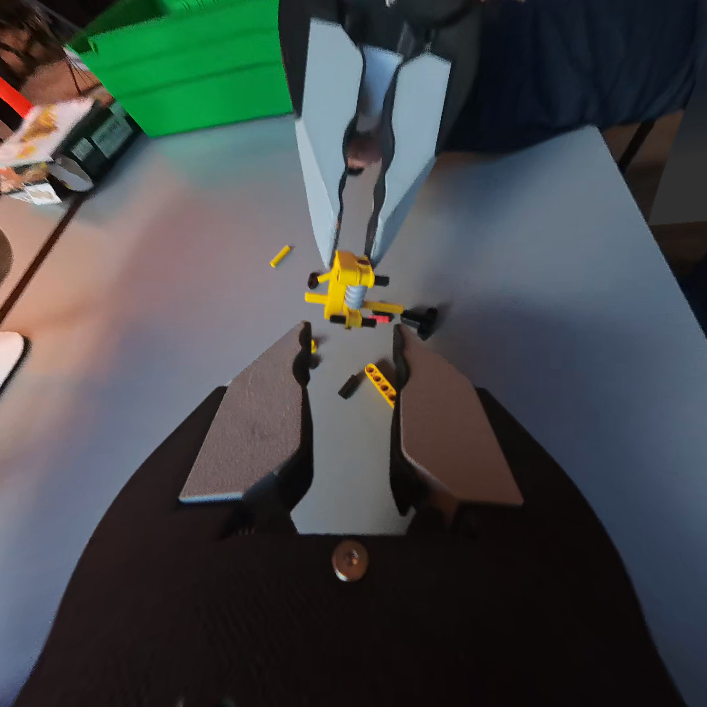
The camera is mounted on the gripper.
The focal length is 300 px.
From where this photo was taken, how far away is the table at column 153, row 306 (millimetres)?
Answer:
274 millimetres
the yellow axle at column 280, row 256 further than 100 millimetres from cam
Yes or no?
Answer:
yes
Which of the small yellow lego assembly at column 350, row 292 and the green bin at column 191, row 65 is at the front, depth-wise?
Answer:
the small yellow lego assembly
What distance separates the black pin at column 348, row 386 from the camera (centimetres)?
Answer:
19.6 centimetres
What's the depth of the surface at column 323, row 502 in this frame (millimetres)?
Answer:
173 millimetres
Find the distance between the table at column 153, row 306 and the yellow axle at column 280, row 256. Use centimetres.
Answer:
12.7 centimetres
